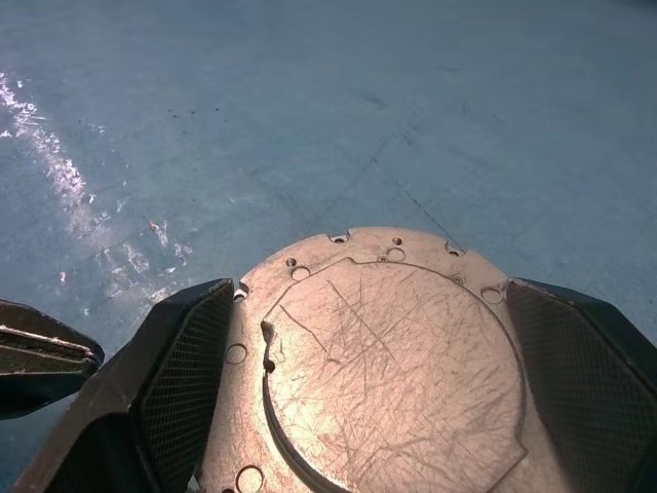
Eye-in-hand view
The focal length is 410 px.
Q: Please tell me the depth of the surface at 165,452 as seen from the camera. Use metres.
A: 0.065
Q: The surface at 352,402 is it farther from camera than the surface at 398,117?
A: Nope.
Q: Compared with the surface at 419,51, is the surface at 206,438 closer to the camera?
A: Yep.
Q: Distance of the surface at 512,139 from the lens in metres?
A: 0.222
